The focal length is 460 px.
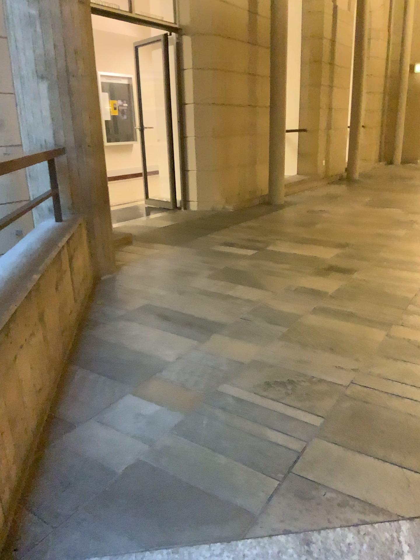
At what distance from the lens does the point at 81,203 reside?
10.2ft

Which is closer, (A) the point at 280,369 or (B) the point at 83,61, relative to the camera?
(A) the point at 280,369

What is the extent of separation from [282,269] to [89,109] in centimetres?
175

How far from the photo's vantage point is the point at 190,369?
6.90 feet

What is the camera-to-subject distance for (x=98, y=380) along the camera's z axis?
203 cm

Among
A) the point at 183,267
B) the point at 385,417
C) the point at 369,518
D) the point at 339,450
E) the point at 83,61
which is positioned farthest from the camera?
the point at 183,267

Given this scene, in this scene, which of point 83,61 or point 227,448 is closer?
point 227,448

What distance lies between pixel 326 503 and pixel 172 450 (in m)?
0.52

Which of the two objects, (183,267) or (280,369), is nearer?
(280,369)

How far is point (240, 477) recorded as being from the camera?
4.77 feet

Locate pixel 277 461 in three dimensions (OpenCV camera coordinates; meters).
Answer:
(0.22, 0.61, 1.51)

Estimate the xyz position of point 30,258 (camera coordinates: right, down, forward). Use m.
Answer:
(-0.81, -0.07, 2.11)

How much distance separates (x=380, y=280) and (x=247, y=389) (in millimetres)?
1674

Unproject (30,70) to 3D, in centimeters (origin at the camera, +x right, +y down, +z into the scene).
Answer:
(-109, -125, 285)

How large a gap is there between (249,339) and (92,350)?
794mm

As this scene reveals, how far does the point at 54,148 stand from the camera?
115 inches

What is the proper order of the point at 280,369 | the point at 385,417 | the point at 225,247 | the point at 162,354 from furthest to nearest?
the point at 225,247 > the point at 162,354 > the point at 280,369 > the point at 385,417

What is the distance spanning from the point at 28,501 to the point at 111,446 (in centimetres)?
31

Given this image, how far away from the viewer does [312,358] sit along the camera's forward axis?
2170 millimetres

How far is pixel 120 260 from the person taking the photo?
3.81 m

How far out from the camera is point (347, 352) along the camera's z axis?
2219 mm

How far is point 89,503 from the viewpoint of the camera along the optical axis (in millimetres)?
1370

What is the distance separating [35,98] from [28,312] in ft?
5.95
